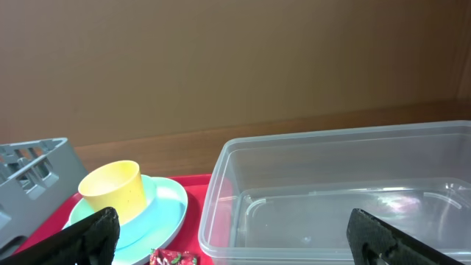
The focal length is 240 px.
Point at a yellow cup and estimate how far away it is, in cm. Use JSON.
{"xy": [118, 175], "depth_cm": 33.0}
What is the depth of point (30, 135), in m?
0.672
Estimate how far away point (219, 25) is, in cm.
52.2
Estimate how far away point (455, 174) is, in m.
0.304
